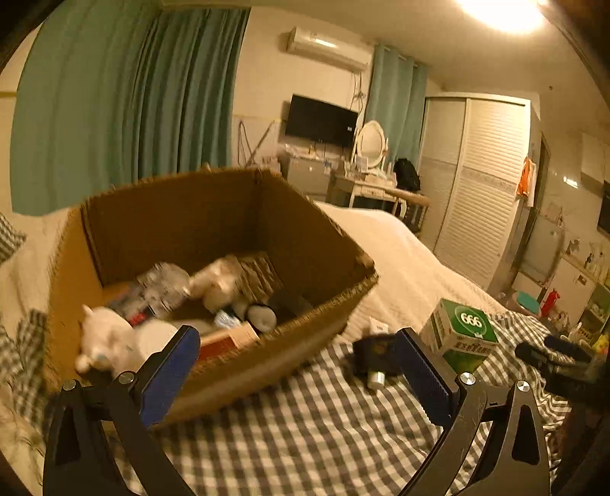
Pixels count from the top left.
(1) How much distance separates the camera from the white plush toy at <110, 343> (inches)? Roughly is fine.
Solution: Maybe 5 inches.
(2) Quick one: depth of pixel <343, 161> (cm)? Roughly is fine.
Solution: About 211 centimeters.
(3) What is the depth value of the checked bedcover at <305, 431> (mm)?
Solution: Maybe 179 millimeters.
